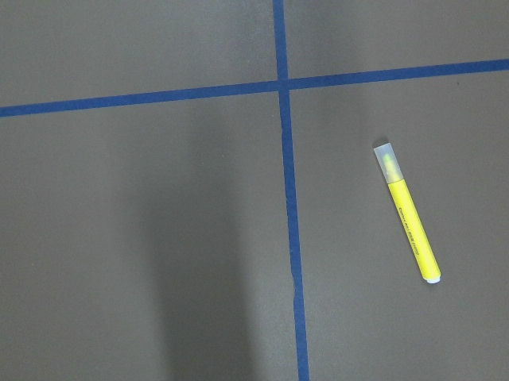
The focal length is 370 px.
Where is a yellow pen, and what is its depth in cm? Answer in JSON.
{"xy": [408, 213], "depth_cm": 33.3}
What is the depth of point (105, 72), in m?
0.364
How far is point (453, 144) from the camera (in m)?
0.340
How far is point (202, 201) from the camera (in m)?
0.359
